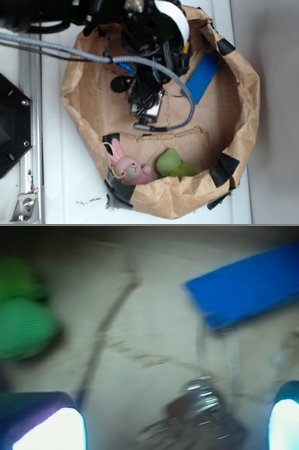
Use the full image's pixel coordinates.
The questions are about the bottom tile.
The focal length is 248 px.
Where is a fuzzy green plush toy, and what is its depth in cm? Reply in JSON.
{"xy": [7, 313], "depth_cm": 12.4}
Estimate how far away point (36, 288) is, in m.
0.143
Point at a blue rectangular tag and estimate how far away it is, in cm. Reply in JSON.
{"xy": [262, 283], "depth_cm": 12.0}
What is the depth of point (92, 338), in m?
0.146
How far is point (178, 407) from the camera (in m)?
0.131
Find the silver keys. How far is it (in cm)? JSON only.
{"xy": [191, 425], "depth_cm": 12.8}
